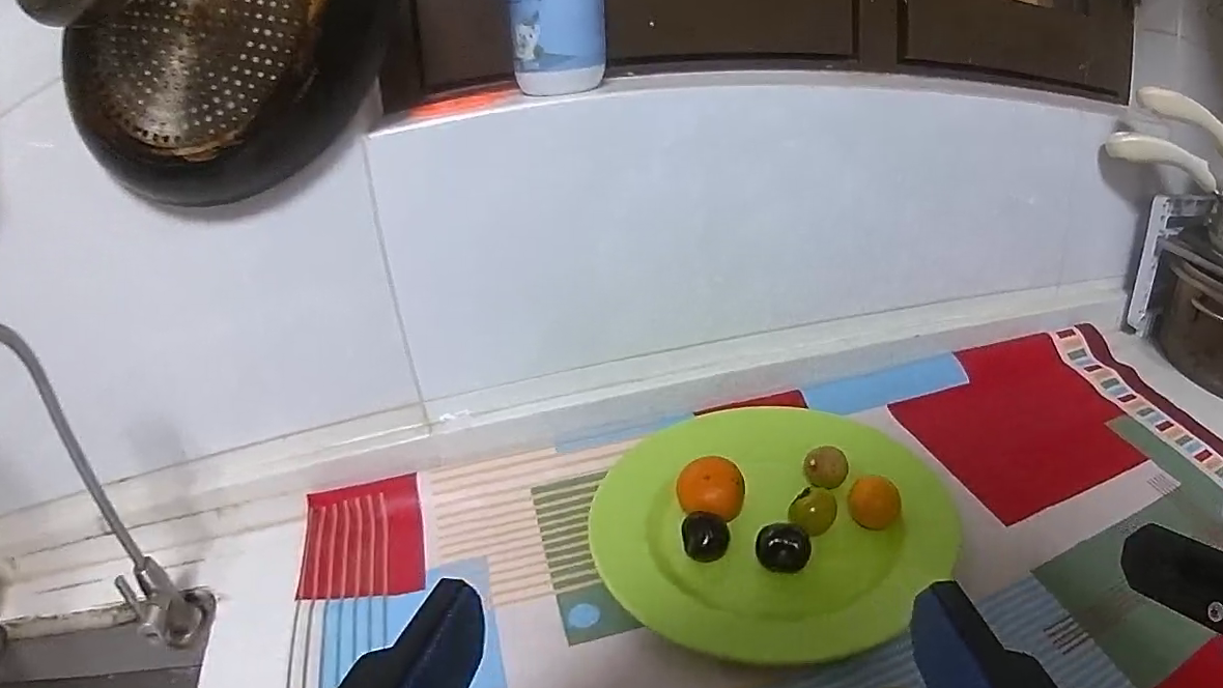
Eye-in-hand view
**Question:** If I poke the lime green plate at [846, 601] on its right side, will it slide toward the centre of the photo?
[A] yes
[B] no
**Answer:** A

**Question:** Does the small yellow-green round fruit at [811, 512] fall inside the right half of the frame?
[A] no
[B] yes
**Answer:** B

